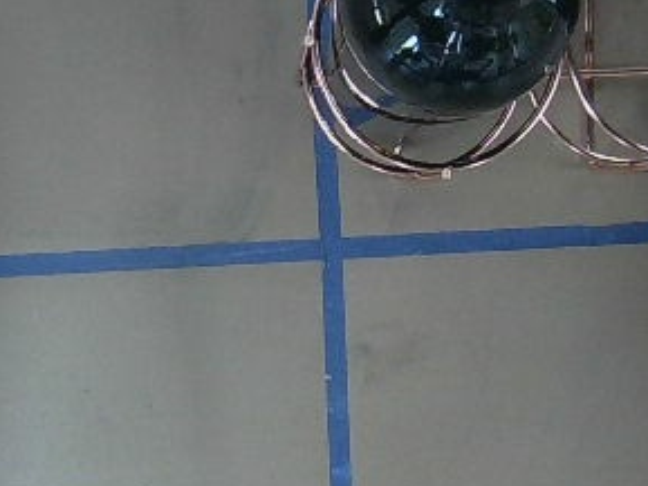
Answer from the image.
Depth estimate for the surface at (x=512, y=301), please.
1) 1023 mm
2) 475 mm
2)
Which one is less deep in the scene, the surface at (x=575, y=10) or the surface at (x=32, y=1)?
1) the surface at (x=32, y=1)
2) the surface at (x=575, y=10)
2)
From the camera, how far is the surface at (x=68, y=363)?
1) 283 mm
2) 467 mm
2)
